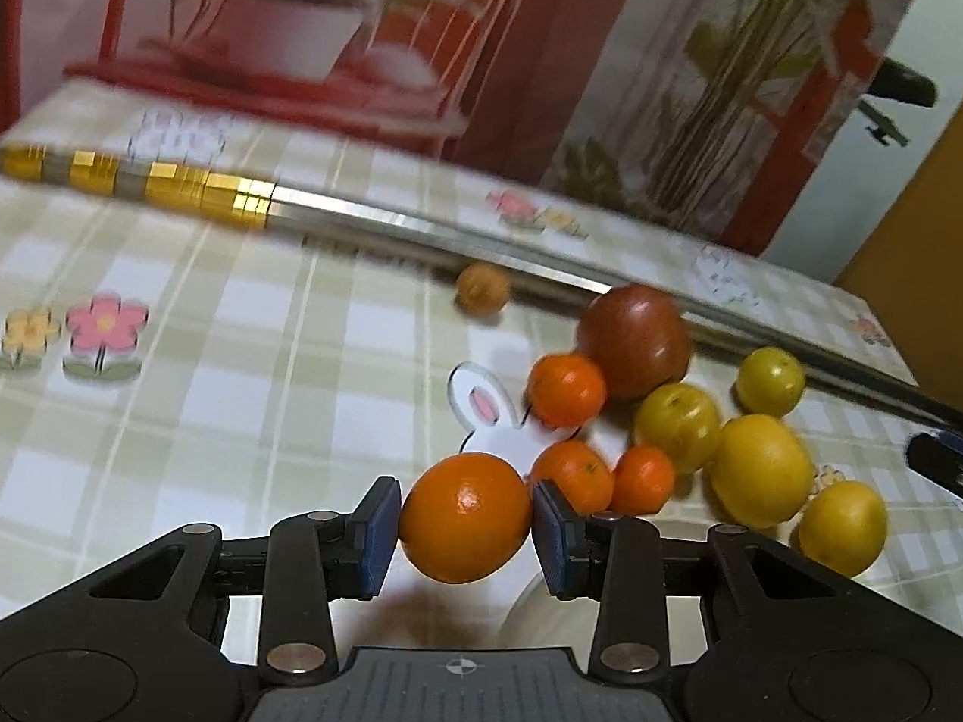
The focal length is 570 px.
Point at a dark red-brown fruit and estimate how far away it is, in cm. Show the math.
Location: (634, 332)
Opposite edges: (610, 291), (655, 388)
Apparent size = sqrt((655 - 610)**2 + (388 - 291)**2) = 107 px
Actual size ~ 5.4 cm
Depth = focal length * actual size / apparent size = 570 * 5.4 / 107 = 28.8 cm
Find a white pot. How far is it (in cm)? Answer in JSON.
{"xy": [289, 39], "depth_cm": 49.0}
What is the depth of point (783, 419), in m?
0.351
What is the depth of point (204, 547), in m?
0.086
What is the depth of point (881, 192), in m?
0.968
